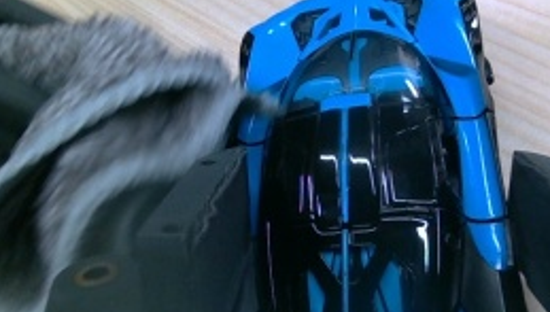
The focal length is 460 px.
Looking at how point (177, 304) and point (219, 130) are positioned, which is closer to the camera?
point (177, 304)

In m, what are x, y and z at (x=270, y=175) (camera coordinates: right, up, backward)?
(-0.001, -0.004, -0.092)

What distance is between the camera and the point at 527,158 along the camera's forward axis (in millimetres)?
83

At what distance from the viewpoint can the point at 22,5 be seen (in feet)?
0.382

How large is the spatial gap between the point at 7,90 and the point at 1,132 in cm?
1.6

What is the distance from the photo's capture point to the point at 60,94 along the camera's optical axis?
0.102 metres

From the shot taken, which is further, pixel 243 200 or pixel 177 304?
pixel 243 200

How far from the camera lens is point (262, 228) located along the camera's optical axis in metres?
0.087

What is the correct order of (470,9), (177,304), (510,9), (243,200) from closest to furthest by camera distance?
(177,304)
(243,200)
(470,9)
(510,9)

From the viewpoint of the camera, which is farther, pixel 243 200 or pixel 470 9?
pixel 470 9

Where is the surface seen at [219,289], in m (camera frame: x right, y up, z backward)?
(-0.008, -0.021, -0.074)

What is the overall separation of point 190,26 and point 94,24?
52 millimetres

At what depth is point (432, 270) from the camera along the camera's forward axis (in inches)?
2.83

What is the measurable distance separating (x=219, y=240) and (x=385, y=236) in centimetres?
2.7

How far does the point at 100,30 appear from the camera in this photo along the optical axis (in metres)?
0.128

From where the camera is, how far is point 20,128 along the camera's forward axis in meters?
0.103

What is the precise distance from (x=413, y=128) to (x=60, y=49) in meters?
0.080

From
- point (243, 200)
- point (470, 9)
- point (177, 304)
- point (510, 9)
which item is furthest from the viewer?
point (510, 9)

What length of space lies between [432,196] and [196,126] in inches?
2.01

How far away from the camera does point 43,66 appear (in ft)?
0.351

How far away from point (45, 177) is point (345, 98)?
64 mm

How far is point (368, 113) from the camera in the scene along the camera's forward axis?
8.7 cm

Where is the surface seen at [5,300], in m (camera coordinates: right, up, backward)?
(-0.055, -0.030, -0.103)
